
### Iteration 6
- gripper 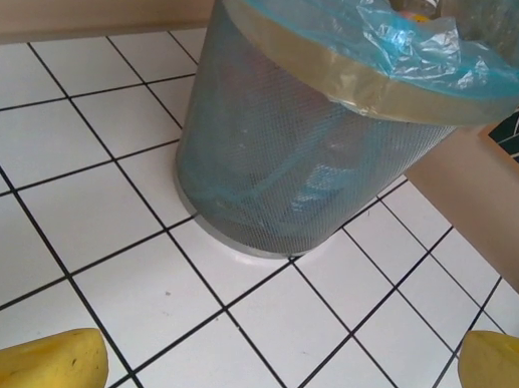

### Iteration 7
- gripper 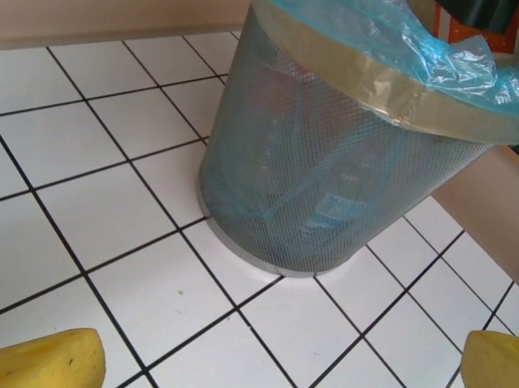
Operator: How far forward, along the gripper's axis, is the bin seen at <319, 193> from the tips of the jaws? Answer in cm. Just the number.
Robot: 21.9
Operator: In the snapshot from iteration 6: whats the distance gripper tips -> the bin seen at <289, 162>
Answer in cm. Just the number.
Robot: 22.3
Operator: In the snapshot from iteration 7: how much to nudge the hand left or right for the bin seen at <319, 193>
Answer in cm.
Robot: 3.1 right
